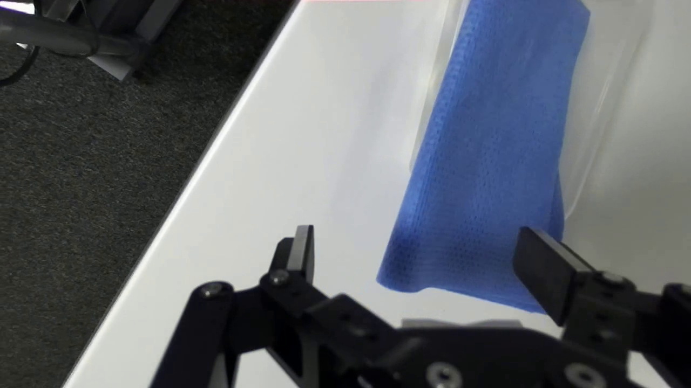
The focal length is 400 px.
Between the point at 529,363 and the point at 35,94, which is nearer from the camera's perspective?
the point at 529,363

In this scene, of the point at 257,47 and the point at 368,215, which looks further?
the point at 257,47

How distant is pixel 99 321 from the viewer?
3.915 ft

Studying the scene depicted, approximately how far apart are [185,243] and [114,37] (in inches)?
27.65

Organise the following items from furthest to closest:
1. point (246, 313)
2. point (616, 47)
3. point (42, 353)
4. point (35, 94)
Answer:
point (42, 353) > point (35, 94) > point (616, 47) > point (246, 313)

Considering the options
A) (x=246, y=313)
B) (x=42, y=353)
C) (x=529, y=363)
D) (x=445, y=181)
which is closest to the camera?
(x=529, y=363)

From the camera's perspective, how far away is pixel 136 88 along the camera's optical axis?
1011 mm

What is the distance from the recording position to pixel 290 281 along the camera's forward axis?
11.5 cm

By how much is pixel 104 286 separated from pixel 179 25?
0.770 meters

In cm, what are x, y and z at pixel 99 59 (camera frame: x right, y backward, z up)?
(-56.4, -89.9, 31.0)

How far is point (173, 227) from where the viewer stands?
260mm

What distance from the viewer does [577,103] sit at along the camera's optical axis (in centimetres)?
30.1

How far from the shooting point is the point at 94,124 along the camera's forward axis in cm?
101.5

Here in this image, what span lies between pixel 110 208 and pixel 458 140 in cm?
114.0

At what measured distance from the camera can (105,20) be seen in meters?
0.825

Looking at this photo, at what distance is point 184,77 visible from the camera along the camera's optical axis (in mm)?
1029

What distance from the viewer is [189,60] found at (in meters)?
1.018

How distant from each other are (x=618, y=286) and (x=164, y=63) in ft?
3.634

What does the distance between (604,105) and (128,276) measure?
1244 mm

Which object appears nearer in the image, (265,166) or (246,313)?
(246,313)

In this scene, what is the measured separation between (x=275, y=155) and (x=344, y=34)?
0.089 m

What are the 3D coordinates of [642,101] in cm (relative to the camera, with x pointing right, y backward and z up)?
(23.3, -31.4, 7.4)

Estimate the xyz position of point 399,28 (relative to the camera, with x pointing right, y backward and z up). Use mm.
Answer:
(34, -258, 109)
